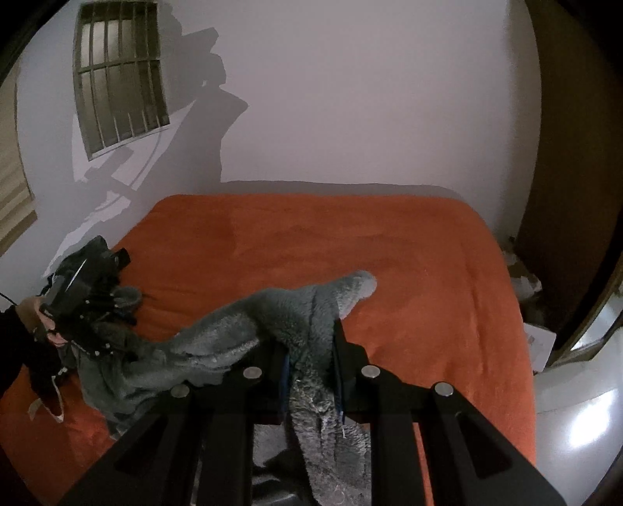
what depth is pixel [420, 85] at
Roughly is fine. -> around 0.65 m
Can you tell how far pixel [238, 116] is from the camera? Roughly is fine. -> around 0.93 m
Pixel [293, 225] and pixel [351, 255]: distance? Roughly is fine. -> around 0.25 m
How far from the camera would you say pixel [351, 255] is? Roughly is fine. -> around 0.64 m
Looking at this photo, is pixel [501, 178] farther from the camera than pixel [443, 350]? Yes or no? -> yes
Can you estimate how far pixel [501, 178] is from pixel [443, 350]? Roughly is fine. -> around 0.88 m
